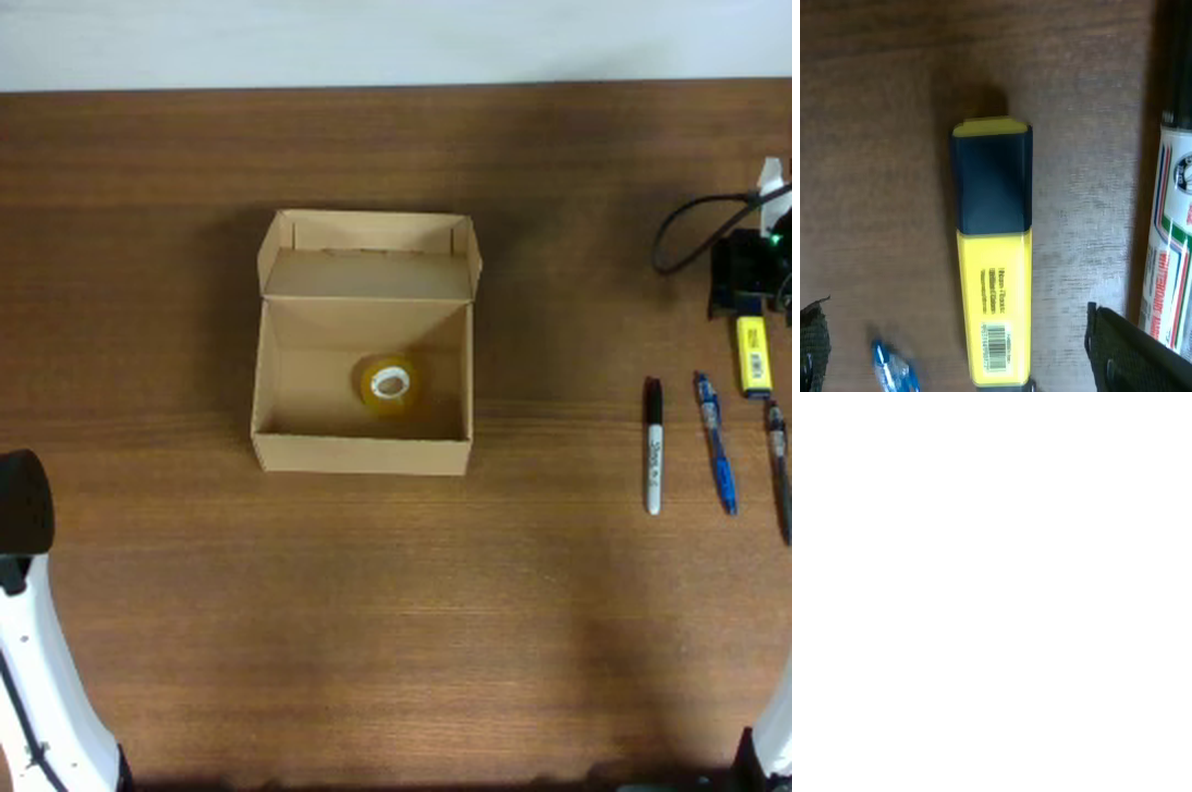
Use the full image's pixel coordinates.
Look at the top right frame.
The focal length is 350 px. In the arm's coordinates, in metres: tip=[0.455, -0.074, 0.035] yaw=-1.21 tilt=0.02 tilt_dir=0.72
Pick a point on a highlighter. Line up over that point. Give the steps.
Highlighter: pixel (993, 261)
Spot straight below the gripper: (960, 264)
Offset right in the image ≈ 0.011 m
Offset up in the image ≈ 0.001 m
Image right, in the arm's axes = (cos(yaw), sin(yaw)) = (cos(-1.21), sin(-1.21)) = (0.353, -0.936)
Image up, in the arm's axes = (-sin(yaw), cos(yaw)) = (0.936, 0.353)
Move = offset right × image right + offset up × image up = 0.011 × (0.353, -0.936) + 0.001 × (0.936, 0.353) = (0.005, -0.010) m
Goal = tip + move = (0.455, -0.074) + (0.005, -0.010) = (0.460, -0.084) m
Distance to move = √(0.005² + (-0.010)²) = 0.011 m
Lined up before moving (within 0.02 m)? 0.011 < 0.02, so yes
